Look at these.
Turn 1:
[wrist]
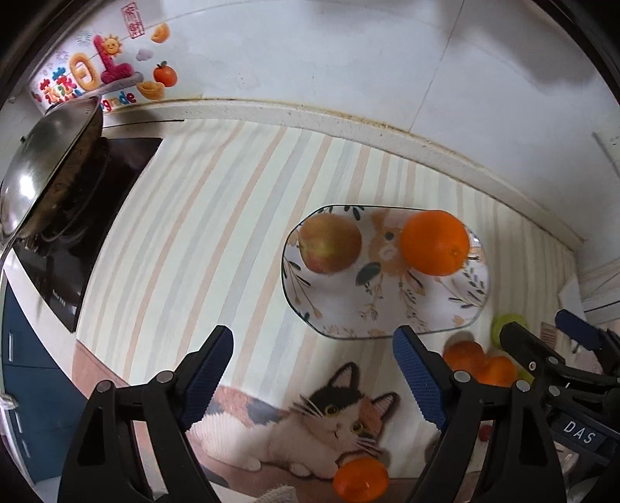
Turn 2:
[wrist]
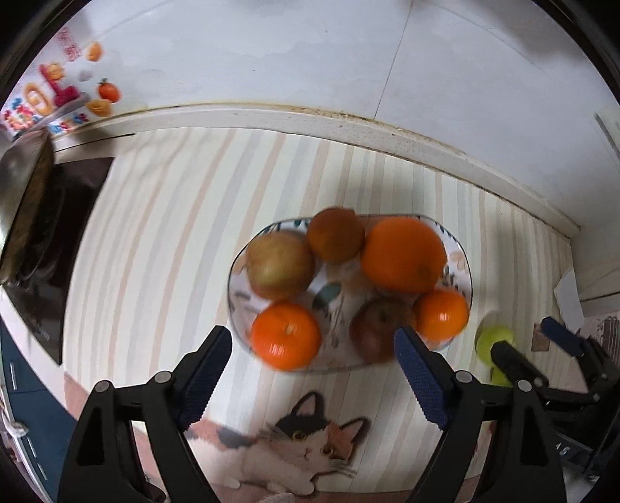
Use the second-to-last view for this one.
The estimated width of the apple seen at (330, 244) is 6 cm.
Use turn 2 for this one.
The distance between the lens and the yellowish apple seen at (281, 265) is 20 cm.
